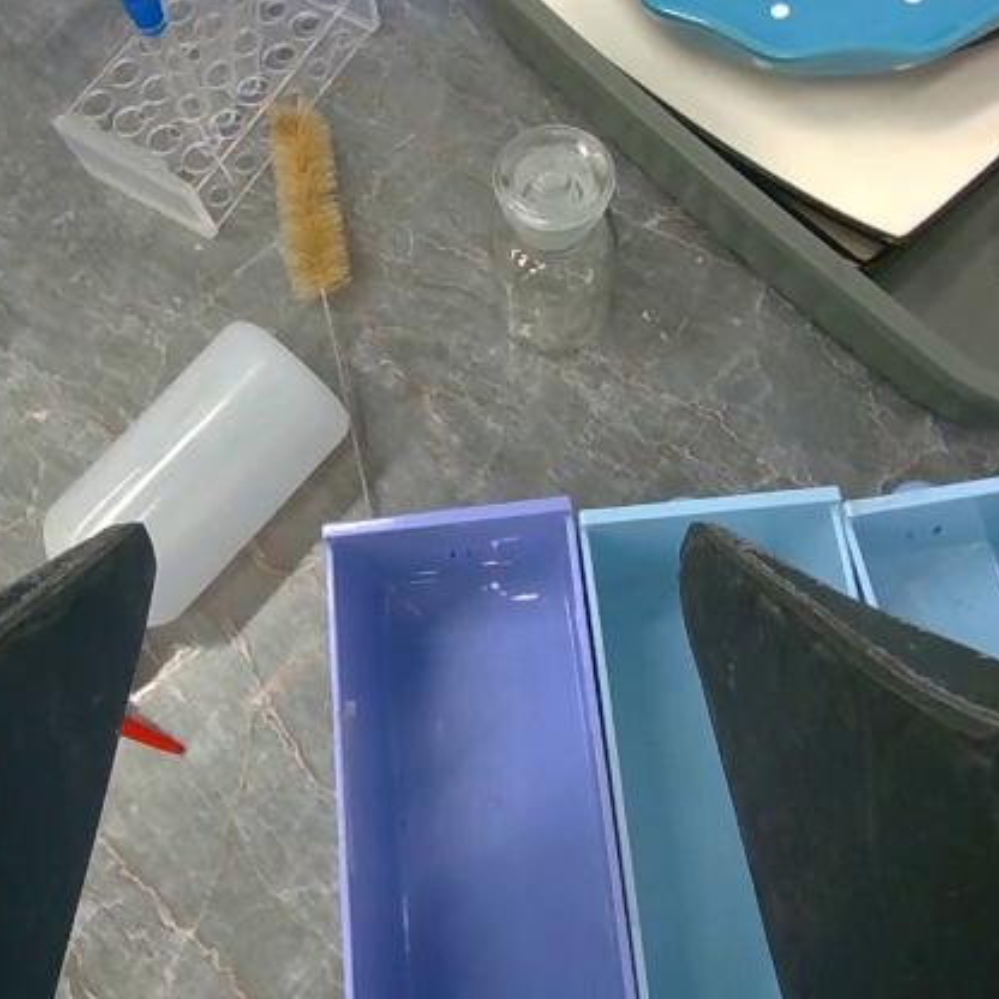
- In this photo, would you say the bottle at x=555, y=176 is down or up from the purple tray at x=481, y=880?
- up
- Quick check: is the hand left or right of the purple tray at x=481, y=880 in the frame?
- left
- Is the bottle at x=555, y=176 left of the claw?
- no
